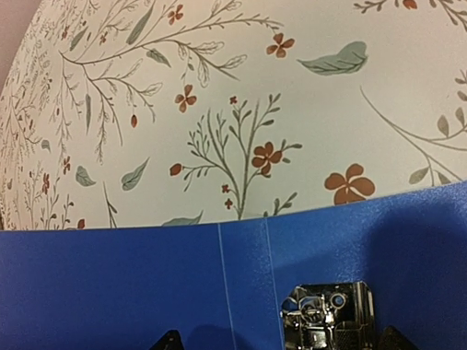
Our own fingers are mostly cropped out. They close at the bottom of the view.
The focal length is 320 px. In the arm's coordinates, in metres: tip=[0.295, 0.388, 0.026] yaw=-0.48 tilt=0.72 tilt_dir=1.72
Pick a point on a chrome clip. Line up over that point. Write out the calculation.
Chrome clip: at (327, 319)
Where the gripper would land: (297, 334)
Gap right in the picture ≈ 0.012 m
Gap up in the picture ≈ 0.007 m
Picture right, in the arm's axes = (cos(yaw), sin(yaw)) = (cos(-0.48), sin(-0.48)) = (0.887, -0.462)
Picture up, in the arm's axes = (-sin(yaw), cos(yaw)) = (0.462, 0.887)
Move = gap right × picture right + gap up × picture up = 0.012 × (0.887, -0.462) + 0.007 × (0.462, 0.887) = (0.014, 0.001) m
Goal = tip + move = (0.295, 0.388) + (0.014, 0.001) = (0.309, 0.389) m
Length of the move = √(0.014² + 0.001²) = 0.014 m
Lined up already (within 0.02 m)? 0.014 < 0.02, so yes
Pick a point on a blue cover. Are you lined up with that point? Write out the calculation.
Blue cover: at (464, 264)
Where the gripper would land: (297, 334)
Gap right in the picture ≈ 0.058 m
Gap up in the picture ≈ 0.025 m
Picture right, in the arm's axes = (cos(yaw), sin(yaw)) = (cos(-0.48), sin(-0.48)) = (0.887, -0.462)
Picture up, in the arm's axes = (-sin(yaw), cos(yaw)) = (0.462, 0.887)
Move = gap right × picture right + gap up × picture up = 0.058 × (0.887, -0.462) + 0.025 × (0.462, 0.887) = (0.063, -0.005) m
Goal = tip + move = (0.295, 0.388) + (0.063, -0.005) = (0.358, 0.383) m
Length of the move = √(0.063² + (-0.005)²) = 0.063 m
Lined up (within 0.02 m)? 0.063 ≥ 0.02, so no
